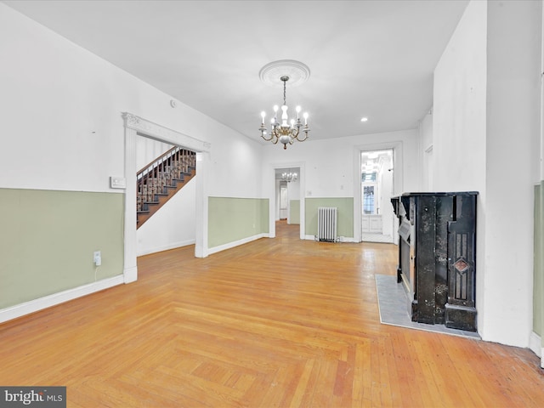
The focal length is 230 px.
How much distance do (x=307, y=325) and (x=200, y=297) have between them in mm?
1271

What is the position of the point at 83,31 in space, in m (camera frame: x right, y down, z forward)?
(-1.98, -1.81, 2.45)

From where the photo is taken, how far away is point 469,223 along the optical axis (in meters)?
1.91

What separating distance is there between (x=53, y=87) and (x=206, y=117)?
2610 millimetres

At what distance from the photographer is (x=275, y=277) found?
3332 mm

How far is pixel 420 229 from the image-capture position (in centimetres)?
202

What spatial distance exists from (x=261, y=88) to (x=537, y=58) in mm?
3000

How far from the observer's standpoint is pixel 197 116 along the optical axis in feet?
15.0

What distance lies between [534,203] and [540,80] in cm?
86

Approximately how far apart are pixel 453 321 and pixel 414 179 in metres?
4.65

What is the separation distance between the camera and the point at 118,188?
10.1 ft

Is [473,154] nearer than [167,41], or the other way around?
[473,154]

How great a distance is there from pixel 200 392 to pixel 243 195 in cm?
512

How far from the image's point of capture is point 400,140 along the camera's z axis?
590cm

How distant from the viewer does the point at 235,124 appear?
5.42 metres

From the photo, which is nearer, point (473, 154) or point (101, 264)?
point (473, 154)

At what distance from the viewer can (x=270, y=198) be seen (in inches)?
286

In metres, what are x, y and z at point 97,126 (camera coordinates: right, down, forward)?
(-2.13, -0.95, 2.84)

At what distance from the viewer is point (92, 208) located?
2.80 metres

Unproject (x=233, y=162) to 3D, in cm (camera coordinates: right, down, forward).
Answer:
(-96, -102, 578)

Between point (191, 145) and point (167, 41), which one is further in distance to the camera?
point (191, 145)

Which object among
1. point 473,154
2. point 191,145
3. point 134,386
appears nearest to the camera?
point 134,386

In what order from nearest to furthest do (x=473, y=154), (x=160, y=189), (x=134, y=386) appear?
(x=134, y=386) → (x=473, y=154) → (x=160, y=189)
